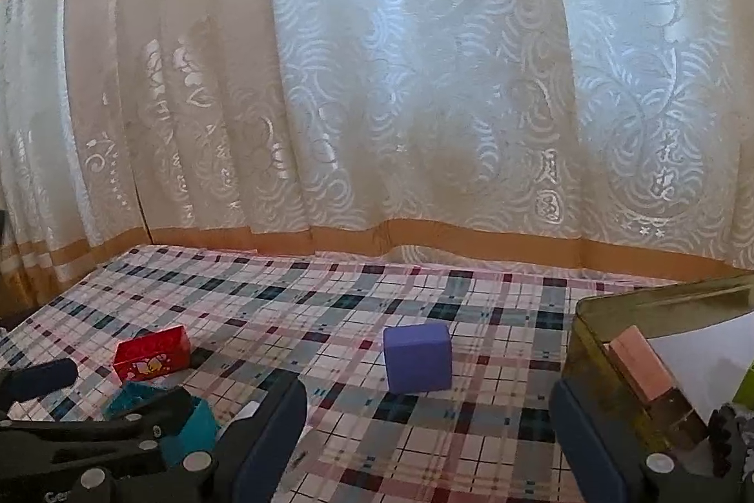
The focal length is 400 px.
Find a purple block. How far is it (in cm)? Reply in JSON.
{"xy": [416, 350], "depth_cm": 22.4}
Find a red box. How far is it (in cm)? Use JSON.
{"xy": [157, 354], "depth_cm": 24.0}
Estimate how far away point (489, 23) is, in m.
0.27
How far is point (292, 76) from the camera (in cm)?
31.7
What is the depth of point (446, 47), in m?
0.30
